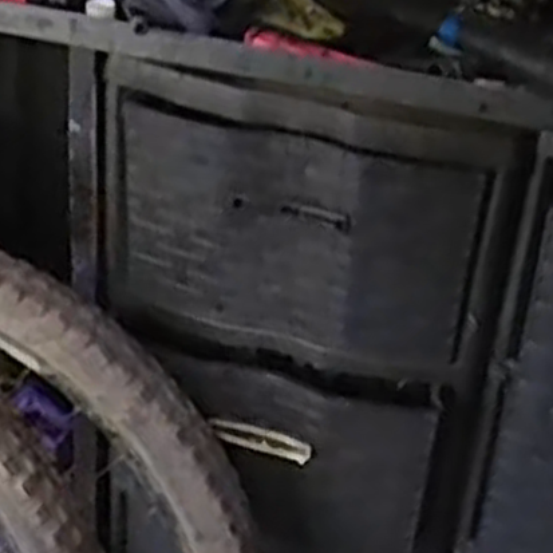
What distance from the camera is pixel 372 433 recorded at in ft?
2.98

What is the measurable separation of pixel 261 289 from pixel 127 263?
0.399 ft

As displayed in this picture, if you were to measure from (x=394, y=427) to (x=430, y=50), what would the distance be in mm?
319

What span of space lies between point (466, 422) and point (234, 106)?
33.8cm

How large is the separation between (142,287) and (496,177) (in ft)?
1.08

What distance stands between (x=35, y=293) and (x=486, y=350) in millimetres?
371

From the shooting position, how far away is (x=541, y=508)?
2.941ft

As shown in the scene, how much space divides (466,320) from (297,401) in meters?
0.16

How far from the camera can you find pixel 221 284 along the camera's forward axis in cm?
91.7

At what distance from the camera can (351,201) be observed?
832 millimetres

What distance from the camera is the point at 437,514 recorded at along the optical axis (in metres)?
0.99

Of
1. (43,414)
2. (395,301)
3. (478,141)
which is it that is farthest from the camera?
(43,414)

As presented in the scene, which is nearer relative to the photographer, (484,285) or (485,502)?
(484,285)

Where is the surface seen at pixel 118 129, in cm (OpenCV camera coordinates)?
(-13.1, -12.2, 87.3)

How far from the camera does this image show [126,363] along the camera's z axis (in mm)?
855

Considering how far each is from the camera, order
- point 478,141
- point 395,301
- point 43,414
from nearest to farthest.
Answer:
1. point 478,141
2. point 395,301
3. point 43,414

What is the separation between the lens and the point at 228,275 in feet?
2.99

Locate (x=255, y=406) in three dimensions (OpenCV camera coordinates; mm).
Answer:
(-18, 111, 916)

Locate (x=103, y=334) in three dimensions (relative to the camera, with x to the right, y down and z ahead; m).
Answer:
(-0.138, 0.046, 0.856)

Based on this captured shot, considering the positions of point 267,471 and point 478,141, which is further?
point 267,471

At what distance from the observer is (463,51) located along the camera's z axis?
78.4 centimetres

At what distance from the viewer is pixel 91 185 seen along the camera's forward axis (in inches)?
35.76
